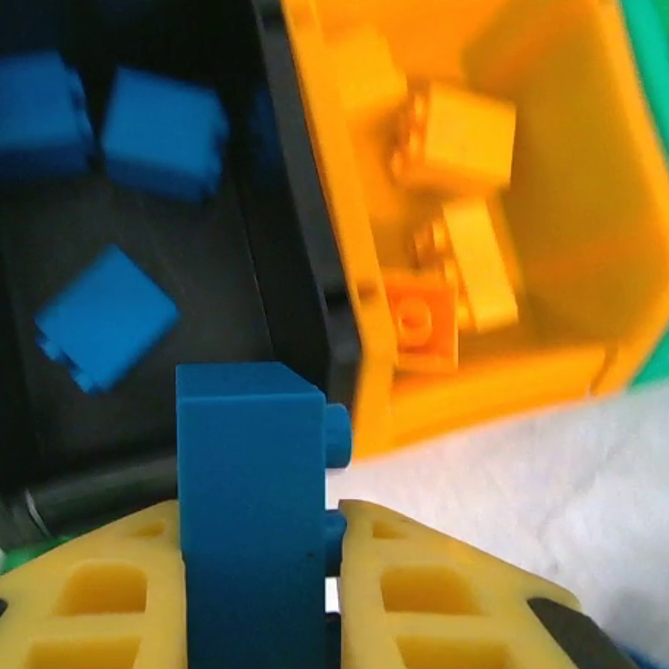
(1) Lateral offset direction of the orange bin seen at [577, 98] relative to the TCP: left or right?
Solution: right
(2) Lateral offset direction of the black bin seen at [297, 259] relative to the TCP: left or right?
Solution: right
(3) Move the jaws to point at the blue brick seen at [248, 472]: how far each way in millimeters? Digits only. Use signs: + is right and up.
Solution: -2, +25
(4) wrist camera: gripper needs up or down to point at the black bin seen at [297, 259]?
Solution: up
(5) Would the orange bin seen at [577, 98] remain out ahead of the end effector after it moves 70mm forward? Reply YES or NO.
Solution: YES
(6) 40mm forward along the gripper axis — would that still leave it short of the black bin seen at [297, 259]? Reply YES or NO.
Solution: YES
